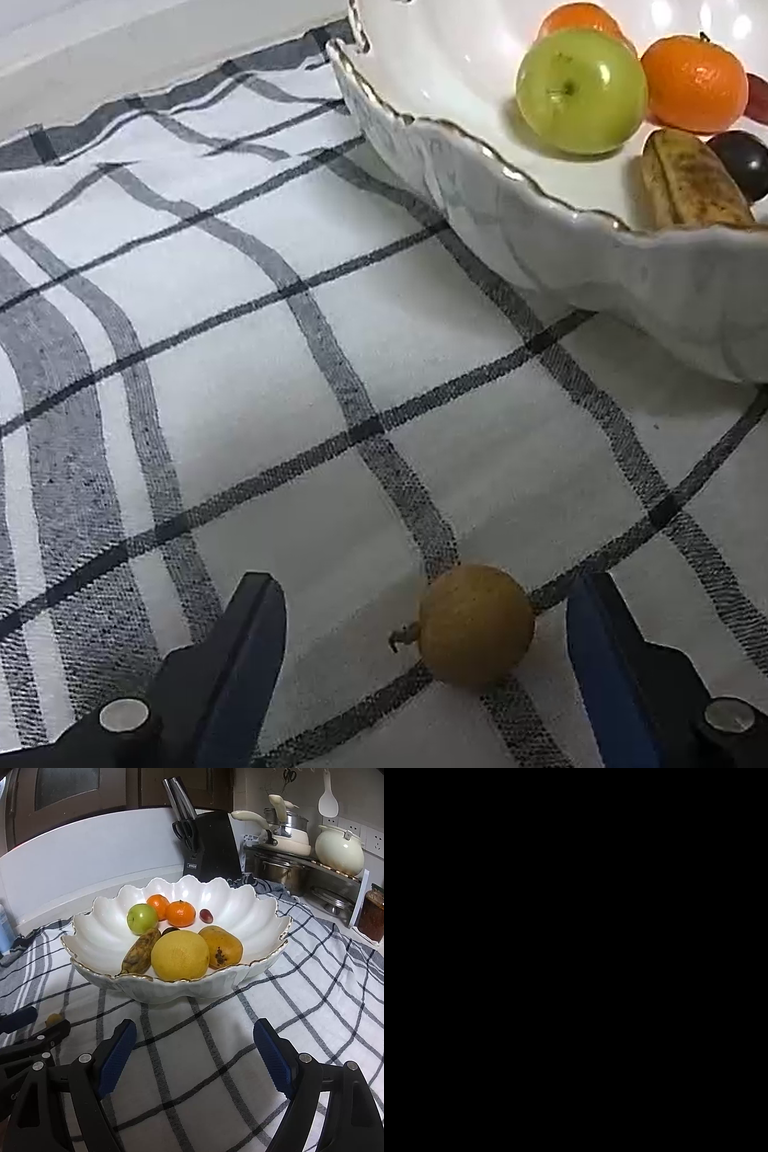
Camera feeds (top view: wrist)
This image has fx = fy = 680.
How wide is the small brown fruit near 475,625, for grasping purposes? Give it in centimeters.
2.2
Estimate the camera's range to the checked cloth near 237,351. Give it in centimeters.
18.6
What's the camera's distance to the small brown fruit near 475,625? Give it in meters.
0.115
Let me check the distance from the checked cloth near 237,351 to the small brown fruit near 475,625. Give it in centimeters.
10.9
